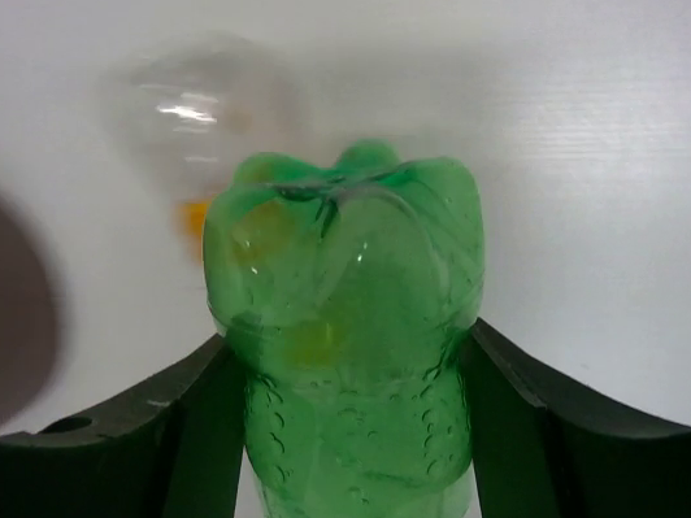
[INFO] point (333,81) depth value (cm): 24
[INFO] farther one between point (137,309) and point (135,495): point (137,309)
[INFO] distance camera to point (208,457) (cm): 10
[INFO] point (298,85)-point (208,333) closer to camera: point (298,85)
